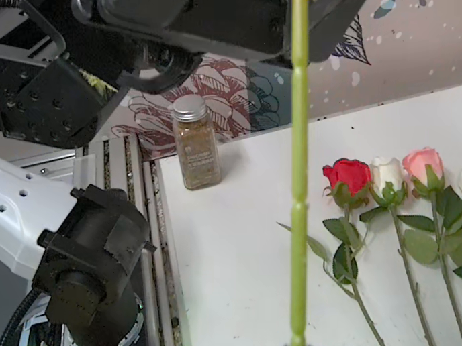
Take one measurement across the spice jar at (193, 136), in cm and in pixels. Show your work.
Real size ≈ 11.9 cm
Edge pixels: (185, 96), (205, 188)
Apparent size = √((205 − 185)² + (188 − 96)²) = 94 px
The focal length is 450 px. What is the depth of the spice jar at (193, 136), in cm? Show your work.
Distance from the camera = focal length × real size / apparent size = 450 × 11.9 / 94 = 57.0 cm
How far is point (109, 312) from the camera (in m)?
0.397
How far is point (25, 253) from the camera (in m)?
0.342
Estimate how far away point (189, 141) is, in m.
0.573
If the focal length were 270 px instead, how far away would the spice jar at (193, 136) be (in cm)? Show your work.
Distance from the camera = focal length × real size / apparent size = 270 × 11.9 / 94 = 34.2 cm
